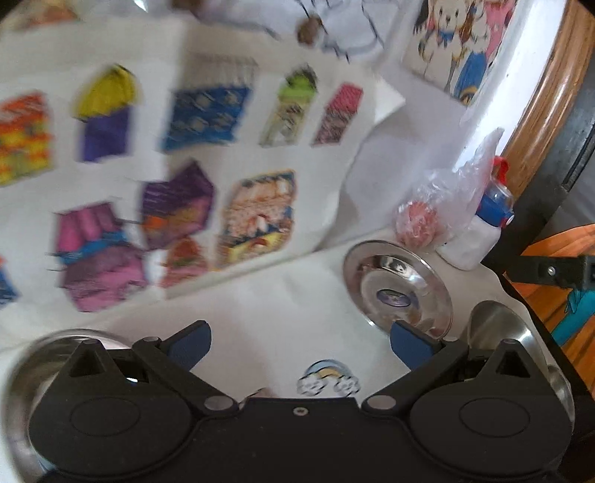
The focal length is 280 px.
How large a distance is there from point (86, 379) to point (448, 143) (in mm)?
495

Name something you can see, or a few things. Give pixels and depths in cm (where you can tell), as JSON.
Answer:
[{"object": "large steel bowl", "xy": [41, 357]}, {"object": "small steel plate", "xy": [398, 286], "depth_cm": 34.5}]

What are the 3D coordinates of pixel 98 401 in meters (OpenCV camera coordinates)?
(-0.051, 0.036, 0.048)

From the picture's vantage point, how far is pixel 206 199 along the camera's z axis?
0.20 meters

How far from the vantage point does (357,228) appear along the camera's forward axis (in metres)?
0.38

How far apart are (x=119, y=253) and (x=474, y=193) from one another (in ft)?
1.34

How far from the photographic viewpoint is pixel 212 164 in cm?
17.8

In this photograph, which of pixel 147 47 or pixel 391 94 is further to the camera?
pixel 391 94

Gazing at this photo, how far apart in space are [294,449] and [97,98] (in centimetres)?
16.6

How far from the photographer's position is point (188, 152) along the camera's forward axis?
0.16 meters

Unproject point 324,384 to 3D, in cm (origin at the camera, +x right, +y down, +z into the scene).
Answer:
(2.0, 11.3, 22.7)

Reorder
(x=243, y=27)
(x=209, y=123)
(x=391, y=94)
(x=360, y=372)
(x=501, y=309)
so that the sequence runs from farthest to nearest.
(x=501, y=309) > (x=360, y=372) > (x=391, y=94) > (x=209, y=123) > (x=243, y=27)

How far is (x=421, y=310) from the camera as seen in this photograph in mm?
327

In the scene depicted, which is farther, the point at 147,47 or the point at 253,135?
the point at 253,135

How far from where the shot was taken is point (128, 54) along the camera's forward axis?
0.297ft

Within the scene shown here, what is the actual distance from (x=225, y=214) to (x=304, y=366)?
0.15m

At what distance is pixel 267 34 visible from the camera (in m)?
0.13

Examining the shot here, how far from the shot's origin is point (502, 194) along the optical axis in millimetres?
341
